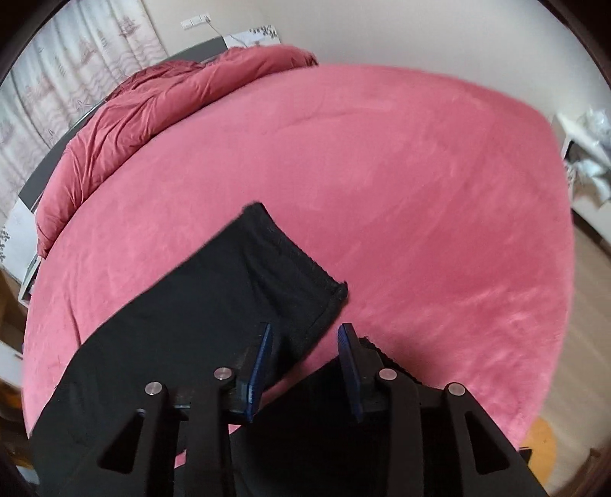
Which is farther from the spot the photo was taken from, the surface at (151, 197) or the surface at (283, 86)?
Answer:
The surface at (283, 86)
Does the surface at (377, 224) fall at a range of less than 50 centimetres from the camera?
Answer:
Yes
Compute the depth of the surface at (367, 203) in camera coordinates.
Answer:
22.2 centimetres
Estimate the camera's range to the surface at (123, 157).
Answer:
64.4 centimetres
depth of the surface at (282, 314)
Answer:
16.9 centimetres
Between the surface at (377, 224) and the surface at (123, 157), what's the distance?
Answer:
97.7 centimetres
